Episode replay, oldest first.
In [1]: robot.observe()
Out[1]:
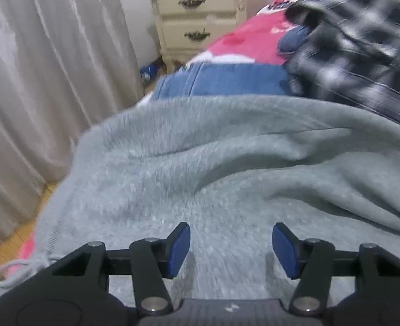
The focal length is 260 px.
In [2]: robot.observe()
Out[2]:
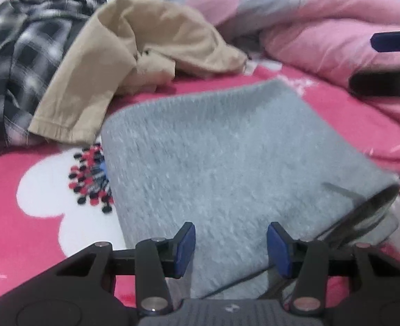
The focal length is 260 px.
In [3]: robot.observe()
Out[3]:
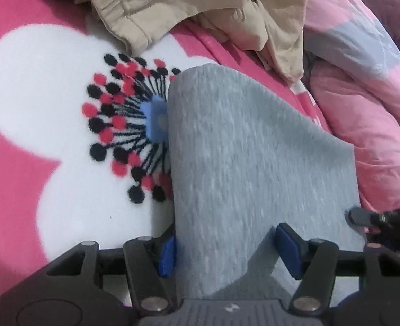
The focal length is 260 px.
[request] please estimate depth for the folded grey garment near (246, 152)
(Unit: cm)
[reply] about 13.4 centimeters
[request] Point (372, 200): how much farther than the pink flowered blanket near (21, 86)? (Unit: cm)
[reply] about 31.6 centimeters
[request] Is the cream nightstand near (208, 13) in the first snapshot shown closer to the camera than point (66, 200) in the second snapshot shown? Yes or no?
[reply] no
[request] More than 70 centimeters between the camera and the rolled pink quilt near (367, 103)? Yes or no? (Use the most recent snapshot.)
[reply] no
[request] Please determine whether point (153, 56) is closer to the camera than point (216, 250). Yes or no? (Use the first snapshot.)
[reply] no
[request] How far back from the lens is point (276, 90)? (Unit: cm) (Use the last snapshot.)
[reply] about 33.9 centimeters
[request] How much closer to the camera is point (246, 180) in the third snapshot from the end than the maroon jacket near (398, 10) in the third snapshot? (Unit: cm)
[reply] 38.2 centimeters
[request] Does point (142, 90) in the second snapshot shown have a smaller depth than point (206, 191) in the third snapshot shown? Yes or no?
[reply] no
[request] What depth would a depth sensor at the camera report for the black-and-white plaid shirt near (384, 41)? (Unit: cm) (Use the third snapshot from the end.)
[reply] about 20.9 centimeters
